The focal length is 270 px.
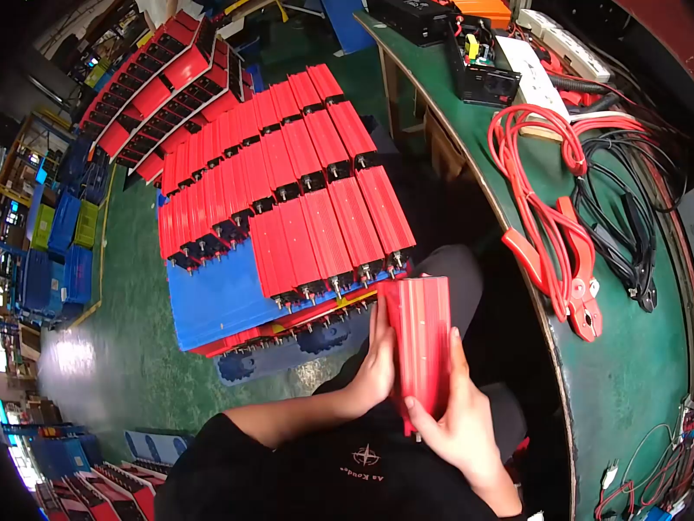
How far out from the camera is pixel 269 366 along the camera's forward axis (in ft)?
3.450

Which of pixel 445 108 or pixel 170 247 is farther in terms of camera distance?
pixel 170 247

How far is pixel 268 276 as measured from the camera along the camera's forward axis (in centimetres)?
56.8

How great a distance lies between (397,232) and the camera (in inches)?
20.85

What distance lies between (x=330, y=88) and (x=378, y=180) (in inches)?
13.93

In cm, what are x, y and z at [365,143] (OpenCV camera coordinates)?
(4.1, -27.7, 58.8)

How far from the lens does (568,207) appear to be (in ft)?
0.905

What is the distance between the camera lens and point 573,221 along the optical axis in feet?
0.887

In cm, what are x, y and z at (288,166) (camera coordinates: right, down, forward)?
(-14.9, -23.3, 62.7)

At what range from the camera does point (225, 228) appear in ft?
2.195

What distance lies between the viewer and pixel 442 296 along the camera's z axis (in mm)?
310

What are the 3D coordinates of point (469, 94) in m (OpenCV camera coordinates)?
(0.208, -0.294, 0.366)

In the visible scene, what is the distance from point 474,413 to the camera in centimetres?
23.6

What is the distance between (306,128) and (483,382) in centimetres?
112.4

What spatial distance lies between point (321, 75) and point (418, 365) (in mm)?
808

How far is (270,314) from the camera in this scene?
706mm

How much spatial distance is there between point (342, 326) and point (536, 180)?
0.920 m

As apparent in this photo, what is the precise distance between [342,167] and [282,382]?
0.939 meters

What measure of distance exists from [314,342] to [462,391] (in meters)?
0.839
